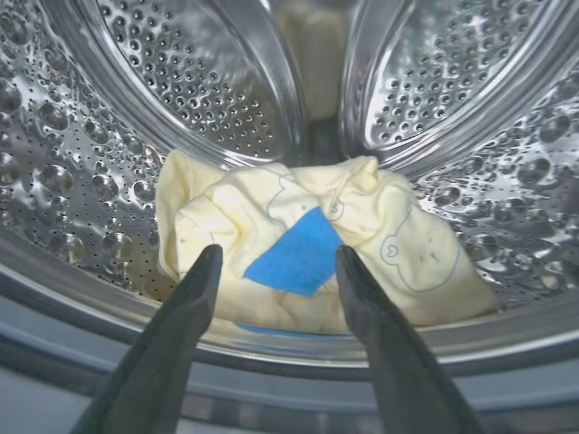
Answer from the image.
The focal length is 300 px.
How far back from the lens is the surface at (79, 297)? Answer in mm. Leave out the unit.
134

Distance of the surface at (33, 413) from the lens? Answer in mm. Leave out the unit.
96

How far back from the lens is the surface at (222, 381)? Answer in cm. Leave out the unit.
13.3

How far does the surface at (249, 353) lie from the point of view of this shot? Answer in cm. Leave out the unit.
14.2

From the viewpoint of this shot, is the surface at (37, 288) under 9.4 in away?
Yes.

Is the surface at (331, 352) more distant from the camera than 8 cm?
Yes.

